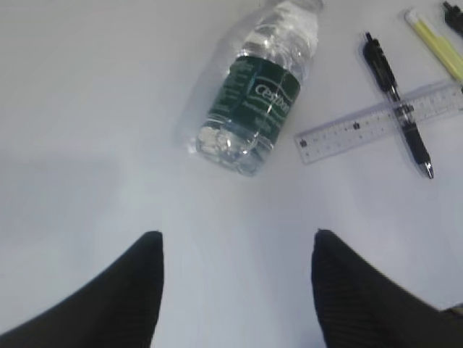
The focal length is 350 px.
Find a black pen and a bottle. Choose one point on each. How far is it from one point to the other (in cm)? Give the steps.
Black pen: pixel (373, 54), depth ≈ 33.1 cm
Bottle: pixel (236, 138), depth ≈ 26.6 cm
Gap in the image plane ≈ 15.1 cm
Depth gap = 33.1 − 26.6 = 6.5 cm
Total distance = √(gap in the image plane² + depth gap²) = √(15.1² + 6.5²) = 16.4 cm
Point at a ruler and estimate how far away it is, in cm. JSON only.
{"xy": [435, 101], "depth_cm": 33.1}
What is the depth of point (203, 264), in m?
0.310
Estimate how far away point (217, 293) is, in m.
0.309
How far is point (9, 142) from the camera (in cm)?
31.0
